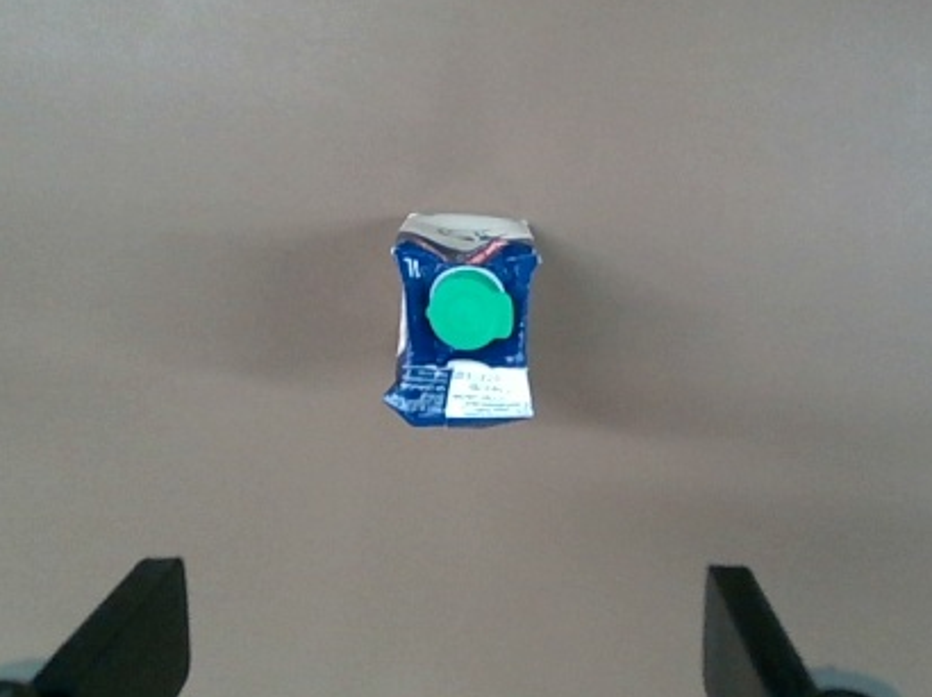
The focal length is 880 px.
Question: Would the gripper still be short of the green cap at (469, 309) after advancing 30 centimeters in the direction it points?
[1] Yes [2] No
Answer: 2

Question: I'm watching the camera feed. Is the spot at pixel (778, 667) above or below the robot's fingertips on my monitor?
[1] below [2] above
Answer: 1

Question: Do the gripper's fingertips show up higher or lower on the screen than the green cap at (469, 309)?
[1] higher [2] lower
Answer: 2

